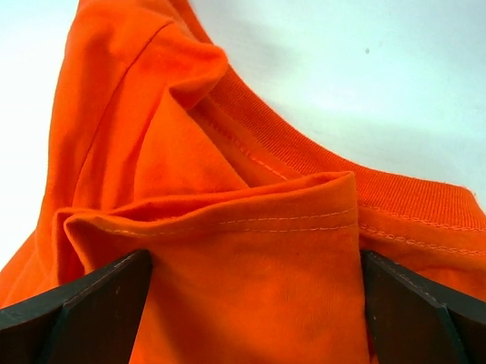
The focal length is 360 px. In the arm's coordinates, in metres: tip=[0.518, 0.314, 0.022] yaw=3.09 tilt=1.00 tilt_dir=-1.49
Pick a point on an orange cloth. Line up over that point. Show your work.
Orange cloth: at (173, 164)
Going straight down, the gripper lands at: (251, 257)
Gap right in the picture ≈ -0.027 m
Gap up in the picture ≈ 0.037 m
Picture right, in the arm's axes = (cos(yaw), sin(yaw)) = (cos(3.09), sin(3.09)) = (-0.999, 0.052)
Picture up, in the arm's axes = (-sin(yaw), cos(yaw)) = (-0.052, -0.999)
Move = gap right × picture right + gap up × picture up = -0.027 × (-0.999, 0.052) + 0.037 × (-0.052, -0.999) = (0.025, -0.038) m
Goal = tip + move = (0.518, 0.314) + (0.025, -0.038) = (0.543, 0.276) m
Length of the move = √(0.025² + (-0.038)²) = 0.045 m
Already lined up (within 0.02 m)? 0.045 ≥ 0.02, so no
